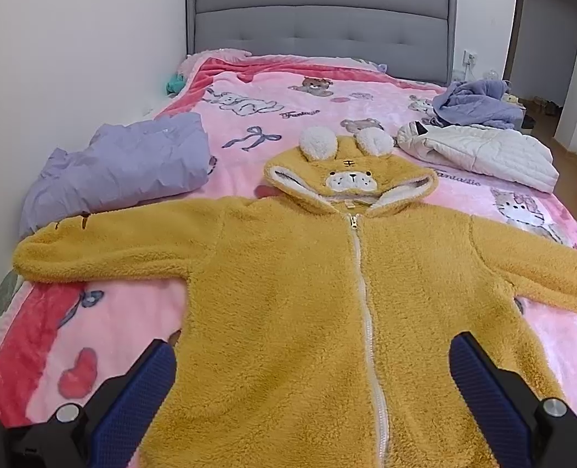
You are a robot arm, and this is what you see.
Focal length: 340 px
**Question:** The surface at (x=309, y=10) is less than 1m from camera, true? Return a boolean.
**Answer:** False

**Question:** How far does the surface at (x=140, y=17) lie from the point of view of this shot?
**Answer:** 1.21m.

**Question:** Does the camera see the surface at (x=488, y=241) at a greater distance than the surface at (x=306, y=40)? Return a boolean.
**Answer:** False

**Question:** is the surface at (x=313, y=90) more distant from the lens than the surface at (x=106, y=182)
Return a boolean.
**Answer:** True

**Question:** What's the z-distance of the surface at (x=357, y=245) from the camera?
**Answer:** 0.58m.

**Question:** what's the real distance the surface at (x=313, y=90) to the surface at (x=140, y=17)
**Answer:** 0.89m.

